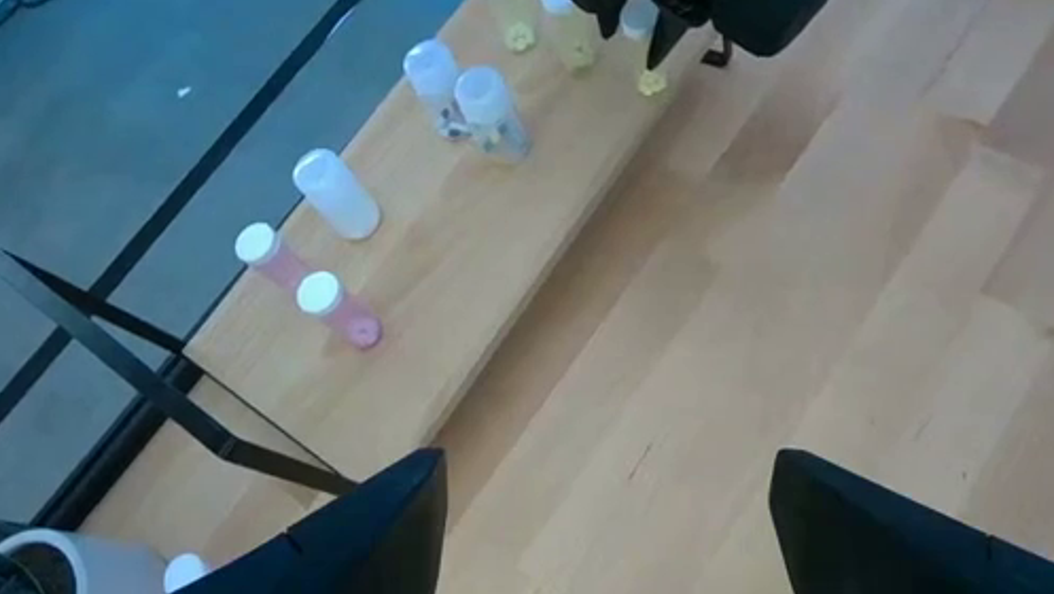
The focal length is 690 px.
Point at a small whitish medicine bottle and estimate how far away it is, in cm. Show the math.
Pixel: (329, 185)
Endpoints: (301, 158), (373, 230)
Span in the image = √((373 − 301)² + (230 − 158)²) = 102 px
Actual span ≈ 6.5 cm
Distance from the camera = focal length × actual span / span in the image = 690 × 6.5 / 102 = 44.0 cm
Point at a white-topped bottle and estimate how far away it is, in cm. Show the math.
Pixel: (427, 64)
Endpoints: (418, 44), (463, 135)
Span in the image = √((463 − 418)² + (135 − 44)²) = 102 px
Actual span ≈ 6.6 cm
Distance from the camera = focal length × actual span / span in the image = 690 × 6.6 / 102 = 44.6 cm
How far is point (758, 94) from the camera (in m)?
0.500
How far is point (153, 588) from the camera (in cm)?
44.6
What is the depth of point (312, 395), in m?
0.443
